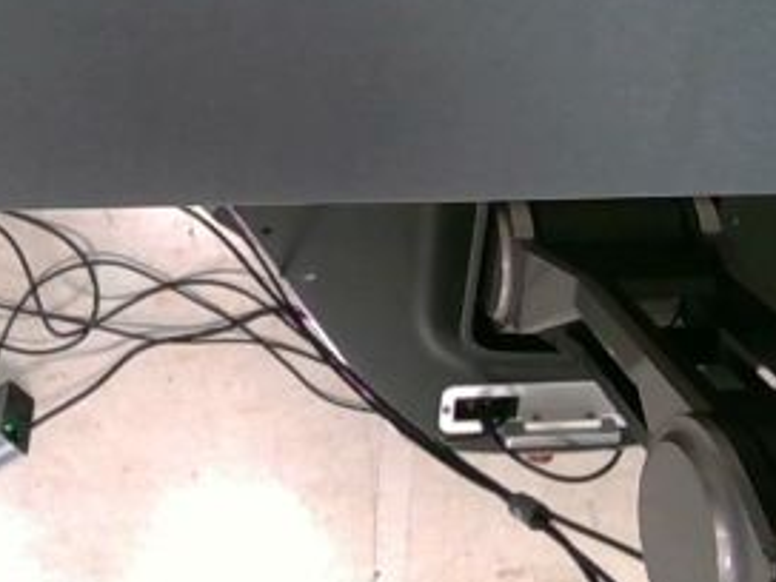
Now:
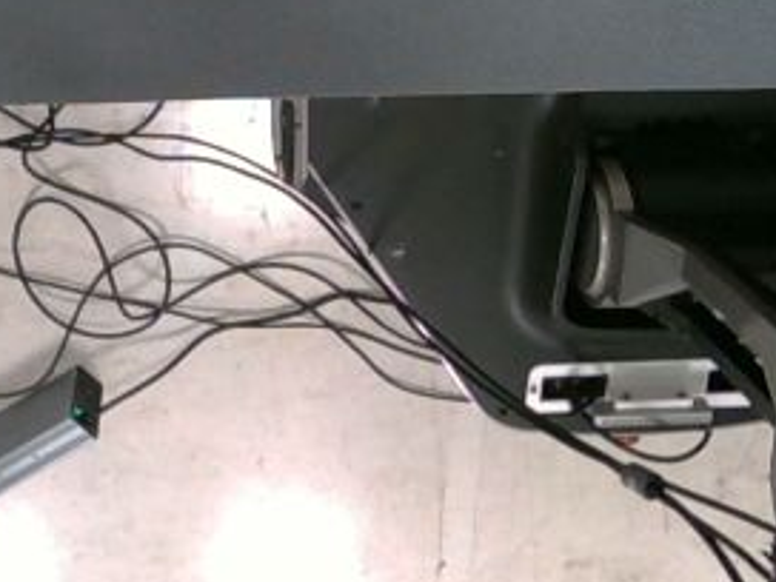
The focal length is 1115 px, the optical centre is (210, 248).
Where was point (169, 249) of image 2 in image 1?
[97, 266]
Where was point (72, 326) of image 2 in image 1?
[2, 342]
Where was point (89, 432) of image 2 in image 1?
[20, 447]
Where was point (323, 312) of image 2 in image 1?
[253, 328]
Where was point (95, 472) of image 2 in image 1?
[29, 485]
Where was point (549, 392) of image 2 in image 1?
[461, 412]
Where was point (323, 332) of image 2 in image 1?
[253, 347]
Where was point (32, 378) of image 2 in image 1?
out of view
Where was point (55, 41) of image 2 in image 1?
out of view
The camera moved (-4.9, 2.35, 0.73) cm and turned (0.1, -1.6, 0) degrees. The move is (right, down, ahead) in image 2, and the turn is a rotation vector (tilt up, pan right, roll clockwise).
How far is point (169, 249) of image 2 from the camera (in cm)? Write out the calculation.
In image 1: (97, 266)
Lens distortion: small
With the camera's turn undone = (97, 266) rotated by (-0.1, 1.6, 0) degrees = (128, 268)
Parallax in x = 128 − 169 = -41 px
Pixels from centre = 128 − 210 = -82 px
Depth = (focal length × move right − pixels from centre × move ahead) ÷ parallax = (1115 × (-4.9) − (-82) × 0.73) ÷ (-41) = (-5463.5 − (-59.86)) ÷ (-41) = -5403.64 ÷ (-41) = 131.8 cm
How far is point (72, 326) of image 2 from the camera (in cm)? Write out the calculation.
In image 1: (2, 342)
Lens distortion: small
With the camera's turn undone = (2, 342) rotated by (-0.1, 1.6, 0) degrees = (34, 344)
Parallax in x = 34 − 72 = -38 px
Pixels from centre = 34 − 210 = -176 px
Depth = (focal length × move right − pixels from centre × move ahead) ÷ parallax = (1115 × (-4.9) − (-176) × 0.73) ÷ (-38) = (-5463.5 − (-128.48)) ÷ (-38) = -5335.02 ÷ (-38) = 140.4 cm
